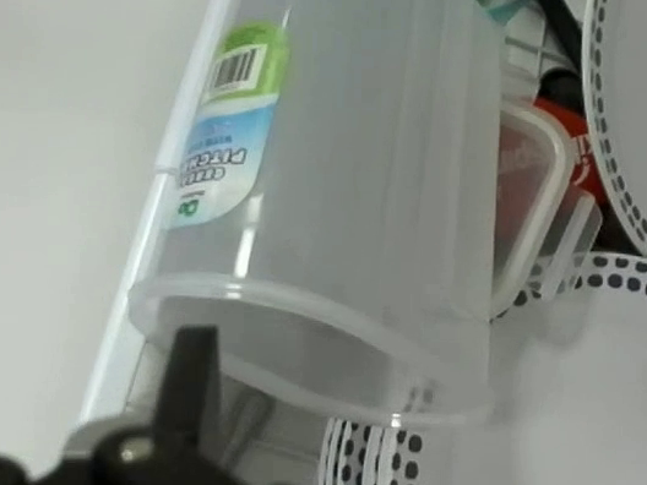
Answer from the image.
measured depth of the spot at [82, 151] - 0.51 metres
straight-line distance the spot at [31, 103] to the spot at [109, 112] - 0.04 metres
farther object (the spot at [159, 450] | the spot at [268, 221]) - the spot at [268, 221]
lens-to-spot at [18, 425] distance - 0.45 metres
